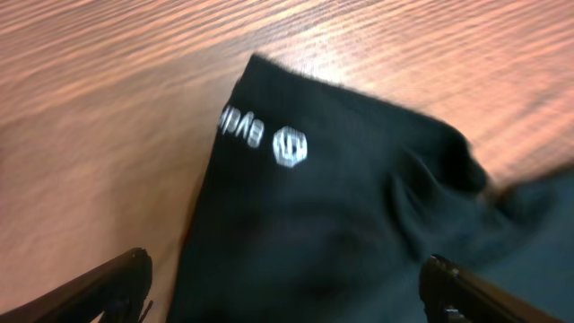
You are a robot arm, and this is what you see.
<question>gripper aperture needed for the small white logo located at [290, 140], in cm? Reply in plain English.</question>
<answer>Measured across, the small white logo located at [290, 140] comes to 1.8 cm.</answer>
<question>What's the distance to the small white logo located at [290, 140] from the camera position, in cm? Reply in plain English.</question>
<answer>The depth of the small white logo located at [290, 140] is 15.4 cm.</answer>
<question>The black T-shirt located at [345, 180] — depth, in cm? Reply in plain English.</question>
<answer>The black T-shirt located at [345, 180] appears at a camera distance of 16.1 cm.</answer>
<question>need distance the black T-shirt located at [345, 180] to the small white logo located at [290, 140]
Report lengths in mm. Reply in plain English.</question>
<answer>The estimated distance from the small white logo located at [290, 140] to the black T-shirt located at [345, 180] is 38 mm.</answer>
